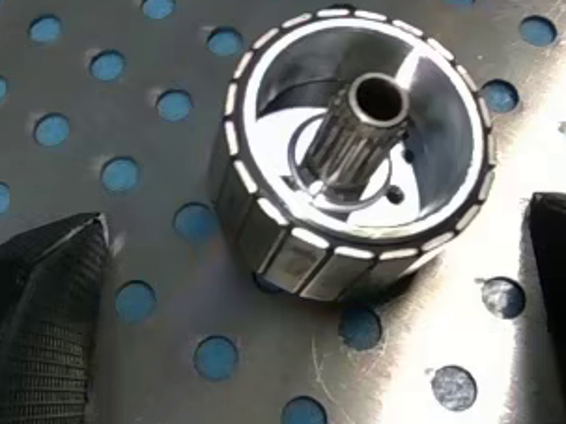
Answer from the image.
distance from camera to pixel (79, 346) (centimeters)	9.8
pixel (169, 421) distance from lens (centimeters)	10.2
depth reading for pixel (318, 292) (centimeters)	10.3
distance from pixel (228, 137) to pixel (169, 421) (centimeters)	4.0
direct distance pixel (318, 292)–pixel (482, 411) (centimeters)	2.7
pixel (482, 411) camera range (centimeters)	10.2
